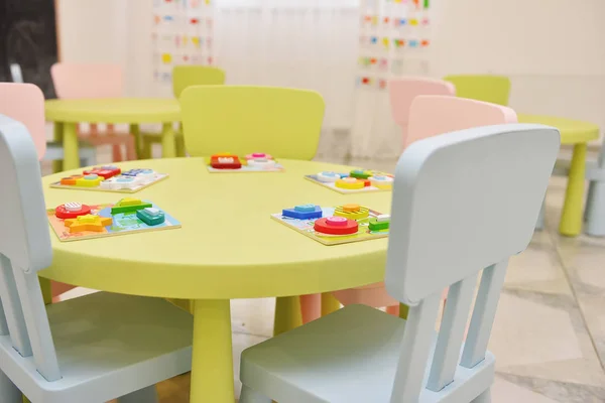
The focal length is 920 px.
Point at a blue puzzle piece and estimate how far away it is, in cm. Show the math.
Location: (304, 212)
Endpoints: (281, 213), (321, 212)
Size in pixels = sqrt((321 - 281)^2 + (213 - 212)^2) = 40 px
True size ≈ 6.9 cm
Depth = focal length * true size / size in pixels = 920 * 6.9 / 40 = 158.7 cm
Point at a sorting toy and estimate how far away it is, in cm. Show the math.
Location: (108, 219)
Endpoints: (48, 221), (179, 223)
Size in pixels = sqrt((179 - 48)^2 + (223 - 221)^2) = 131 px
True size ≈ 22.4 cm
Depth = focal length * true size / size in pixels = 920 * 22.4 / 131 = 157.3 cm
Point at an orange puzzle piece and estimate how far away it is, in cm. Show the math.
Location: (88, 223)
Endpoints: (66, 225), (112, 222)
Size in pixels = sqrt((112 - 66)^2 + (225 - 222)^2) = 46 px
True size ≈ 7.7 cm
Depth = focal length * true size / size in pixels = 920 * 7.7 / 46 = 154.0 cm
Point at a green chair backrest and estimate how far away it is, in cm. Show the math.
Location: (251, 120)
Endpoints: (182, 117), (321, 123)
Size in pixels = sqrt((321 - 182)^2 + (123 - 117)^2) = 139 px
True size ≈ 36.1 cm
Depth = focal length * true size / size in pixels = 920 * 36.1 / 139 = 238.9 cm
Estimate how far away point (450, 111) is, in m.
2.065
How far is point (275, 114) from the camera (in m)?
2.381
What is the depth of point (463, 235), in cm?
133.0
